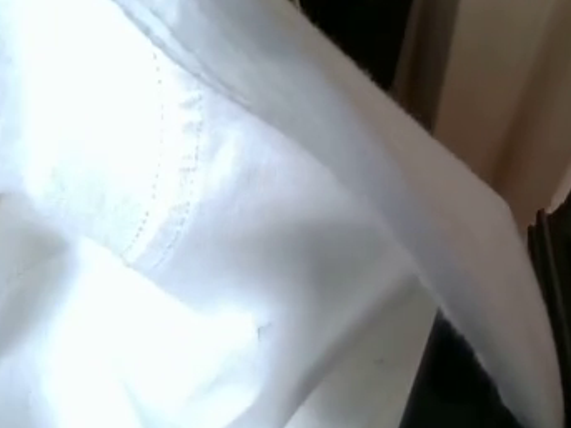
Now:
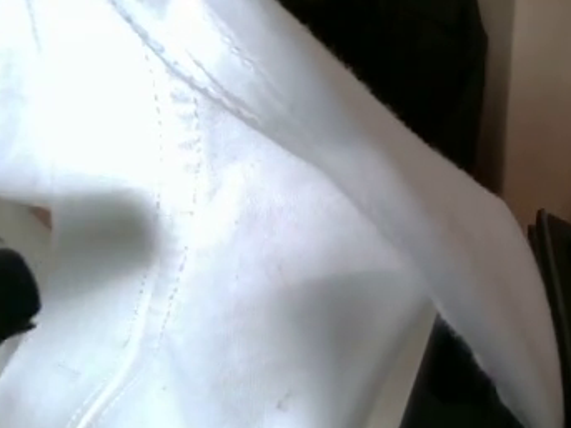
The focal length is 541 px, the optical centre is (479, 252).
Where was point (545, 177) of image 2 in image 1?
[494, 68]
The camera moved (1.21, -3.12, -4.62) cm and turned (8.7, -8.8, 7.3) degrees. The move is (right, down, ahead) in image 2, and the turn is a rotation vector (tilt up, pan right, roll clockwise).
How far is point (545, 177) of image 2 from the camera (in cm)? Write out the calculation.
In image 1: (494, 68)
Lens distortion: small
Without the rotation = (494, 68) rotated by (-8.7, 8.8, -7.3) degrees = (558, 148)
Parallax in y = 148 - 177 = -29 px
Pixels from centre = 148 - 252 = -104 px
Depth = (focal length * move down - pixels from centre * move ahead) / parallax = (541 * (-3.12) - (-104) * (-4.62)) / (-29) = (-1687.92 - 480.48) / (-29) = -2168.4 / (-29) = 74.8 cm
